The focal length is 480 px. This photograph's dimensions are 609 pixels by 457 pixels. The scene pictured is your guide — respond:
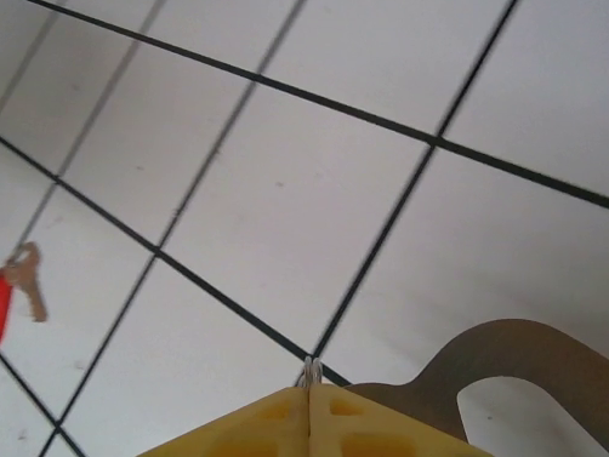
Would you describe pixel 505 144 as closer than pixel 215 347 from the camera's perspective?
Yes

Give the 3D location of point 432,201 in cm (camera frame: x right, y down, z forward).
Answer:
(4.9, -1.0, 18.6)

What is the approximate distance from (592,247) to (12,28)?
1.335ft

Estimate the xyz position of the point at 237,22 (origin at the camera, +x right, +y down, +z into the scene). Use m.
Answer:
(-0.036, -0.111, 0.258)

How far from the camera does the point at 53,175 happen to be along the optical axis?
0.949 feet

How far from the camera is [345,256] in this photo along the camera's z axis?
194 mm

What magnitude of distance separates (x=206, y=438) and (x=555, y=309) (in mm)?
131

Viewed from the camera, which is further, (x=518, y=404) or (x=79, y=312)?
(x=79, y=312)

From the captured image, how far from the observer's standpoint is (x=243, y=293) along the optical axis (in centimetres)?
21.0

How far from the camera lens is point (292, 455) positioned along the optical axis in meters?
0.07

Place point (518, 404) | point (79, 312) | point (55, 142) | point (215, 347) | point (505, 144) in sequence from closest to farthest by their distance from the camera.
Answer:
point (518, 404), point (505, 144), point (215, 347), point (79, 312), point (55, 142)

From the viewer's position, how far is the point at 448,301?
0.17 meters

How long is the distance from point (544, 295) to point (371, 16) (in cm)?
14.4

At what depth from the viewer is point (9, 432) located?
9.70 inches

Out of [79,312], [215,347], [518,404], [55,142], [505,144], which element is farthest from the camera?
[55,142]

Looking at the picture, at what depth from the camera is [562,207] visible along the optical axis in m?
0.17

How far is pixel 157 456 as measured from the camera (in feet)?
0.21

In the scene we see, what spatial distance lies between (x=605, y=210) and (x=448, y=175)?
0.177 feet

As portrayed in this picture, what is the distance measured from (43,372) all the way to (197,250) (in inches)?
4.37

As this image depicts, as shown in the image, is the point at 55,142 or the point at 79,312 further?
the point at 55,142

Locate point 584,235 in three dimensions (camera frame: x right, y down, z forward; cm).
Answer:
(9.4, 0.2, 16.0)

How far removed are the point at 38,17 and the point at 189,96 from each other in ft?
0.60

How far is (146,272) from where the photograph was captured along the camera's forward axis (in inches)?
9.32
